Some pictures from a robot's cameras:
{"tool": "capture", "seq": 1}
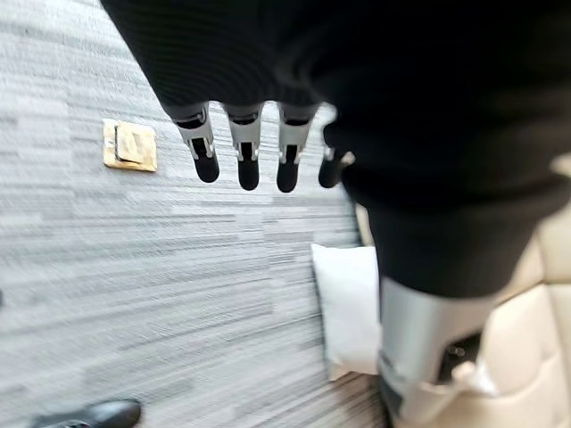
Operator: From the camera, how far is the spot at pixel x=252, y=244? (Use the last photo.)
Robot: about 79 centimetres
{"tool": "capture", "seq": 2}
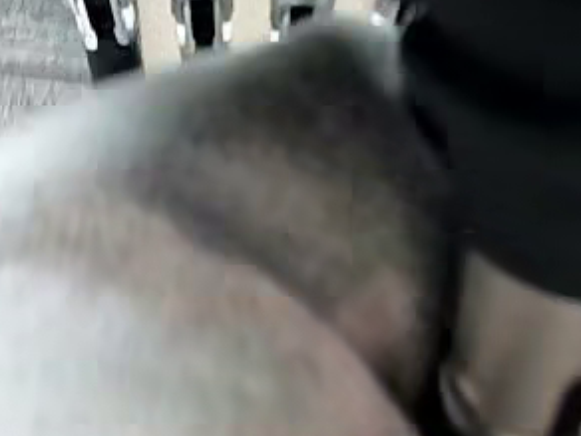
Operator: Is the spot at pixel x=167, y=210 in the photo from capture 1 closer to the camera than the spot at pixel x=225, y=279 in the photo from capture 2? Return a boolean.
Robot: false
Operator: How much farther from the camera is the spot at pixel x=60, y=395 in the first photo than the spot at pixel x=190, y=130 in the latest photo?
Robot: 41 centimetres
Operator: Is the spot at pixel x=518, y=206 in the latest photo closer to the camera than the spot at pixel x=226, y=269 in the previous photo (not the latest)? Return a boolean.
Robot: true
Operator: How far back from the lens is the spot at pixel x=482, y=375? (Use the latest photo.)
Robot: about 8 centimetres
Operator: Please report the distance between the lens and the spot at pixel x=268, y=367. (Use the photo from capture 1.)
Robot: about 75 centimetres
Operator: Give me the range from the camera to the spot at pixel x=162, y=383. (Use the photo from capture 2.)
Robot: about 7 centimetres
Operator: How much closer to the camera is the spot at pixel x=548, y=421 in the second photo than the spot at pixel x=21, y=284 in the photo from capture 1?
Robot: 41 centimetres
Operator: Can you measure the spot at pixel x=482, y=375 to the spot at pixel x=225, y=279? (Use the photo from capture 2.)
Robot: about 4 centimetres
